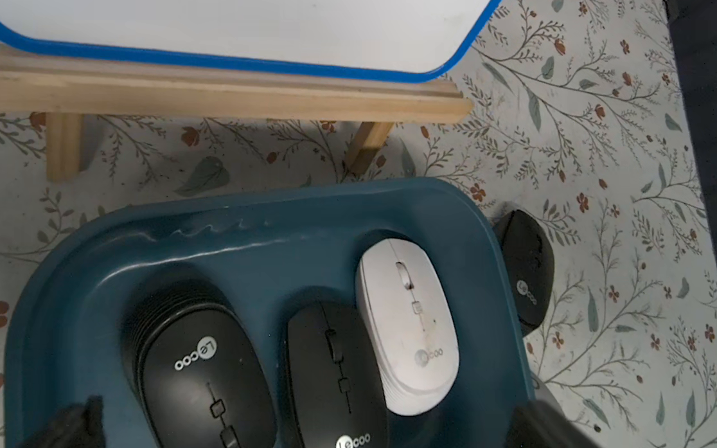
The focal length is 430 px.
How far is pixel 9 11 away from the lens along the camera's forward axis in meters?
0.123

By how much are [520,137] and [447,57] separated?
201mm

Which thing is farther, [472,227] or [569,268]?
[569,268]

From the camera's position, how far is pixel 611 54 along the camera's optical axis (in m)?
0.501

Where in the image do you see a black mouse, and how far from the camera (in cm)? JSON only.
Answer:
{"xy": [204, 389], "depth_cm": 20.5}

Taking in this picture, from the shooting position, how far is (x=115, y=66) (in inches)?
5.89

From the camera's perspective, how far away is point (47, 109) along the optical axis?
0.140m

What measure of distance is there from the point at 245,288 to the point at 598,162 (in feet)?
1.222

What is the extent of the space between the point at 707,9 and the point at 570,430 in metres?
0.740

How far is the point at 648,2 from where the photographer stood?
0.567 metres

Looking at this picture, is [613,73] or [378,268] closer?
[378,268]

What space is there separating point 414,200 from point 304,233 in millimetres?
69

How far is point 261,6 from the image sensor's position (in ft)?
0.521

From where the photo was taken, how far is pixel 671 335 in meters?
0.465

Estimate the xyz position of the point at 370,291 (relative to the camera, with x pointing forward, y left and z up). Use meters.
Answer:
(0.269, -0.005, -0.037)

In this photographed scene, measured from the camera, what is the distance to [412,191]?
0.816 ft

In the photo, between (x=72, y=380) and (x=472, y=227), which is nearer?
(x=72, y=380)

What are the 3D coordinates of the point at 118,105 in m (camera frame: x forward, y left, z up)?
(0.150, 0.091, 0.042)
